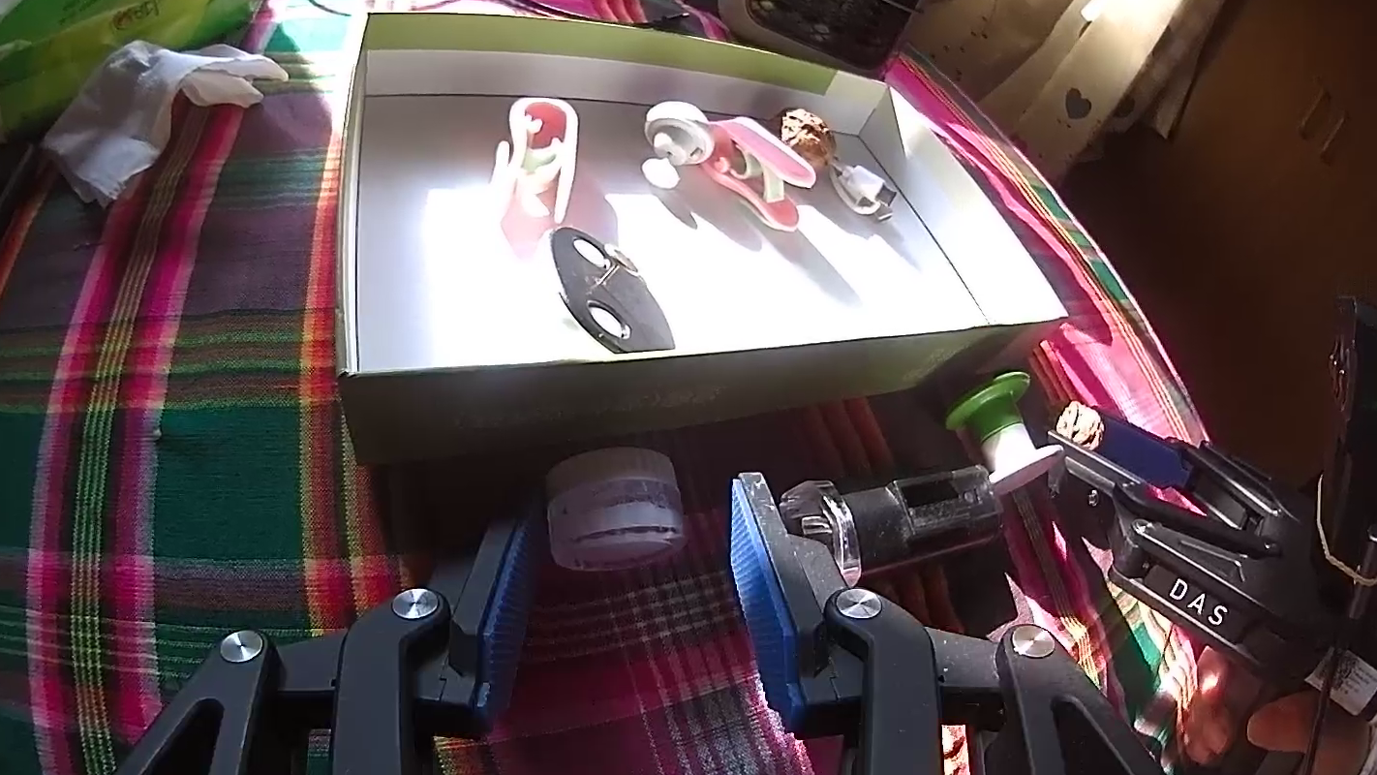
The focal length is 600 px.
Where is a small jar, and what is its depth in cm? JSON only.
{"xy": [616, 509], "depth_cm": 10.6}
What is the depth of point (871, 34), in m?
0.295
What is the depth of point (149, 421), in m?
0.105
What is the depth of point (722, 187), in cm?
21.4
